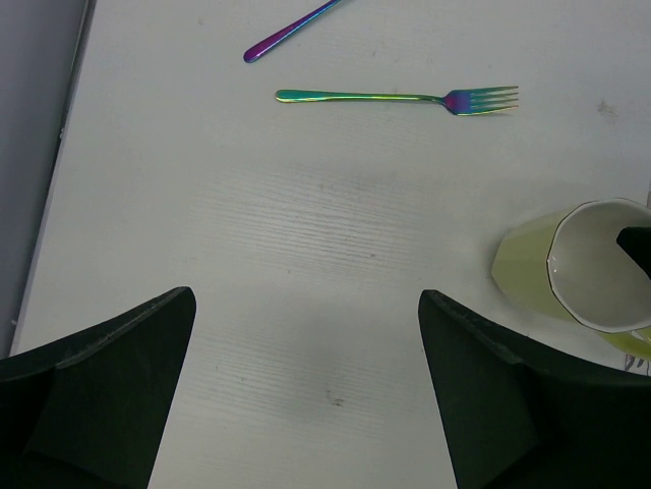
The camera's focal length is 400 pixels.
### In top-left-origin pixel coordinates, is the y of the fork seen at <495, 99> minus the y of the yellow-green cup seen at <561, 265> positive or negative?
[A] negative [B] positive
A

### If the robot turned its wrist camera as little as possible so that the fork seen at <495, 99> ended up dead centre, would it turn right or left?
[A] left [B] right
B

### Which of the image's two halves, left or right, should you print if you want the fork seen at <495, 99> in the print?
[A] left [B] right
B

